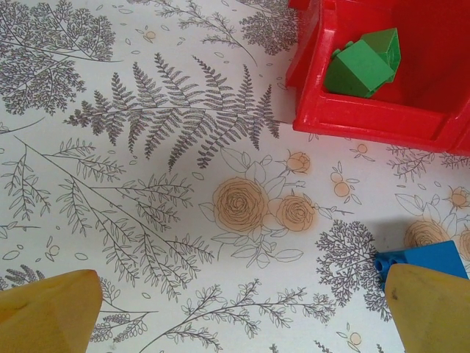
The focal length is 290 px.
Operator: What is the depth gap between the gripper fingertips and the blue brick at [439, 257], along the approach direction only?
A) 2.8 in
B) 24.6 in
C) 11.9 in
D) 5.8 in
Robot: A)
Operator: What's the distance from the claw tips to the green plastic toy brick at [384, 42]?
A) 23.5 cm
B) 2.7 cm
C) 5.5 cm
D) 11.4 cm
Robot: A)
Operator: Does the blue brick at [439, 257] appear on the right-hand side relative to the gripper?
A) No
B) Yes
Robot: B)
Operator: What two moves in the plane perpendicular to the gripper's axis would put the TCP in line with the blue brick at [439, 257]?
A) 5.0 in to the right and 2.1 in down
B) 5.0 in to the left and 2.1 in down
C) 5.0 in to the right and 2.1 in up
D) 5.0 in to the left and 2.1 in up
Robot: A)
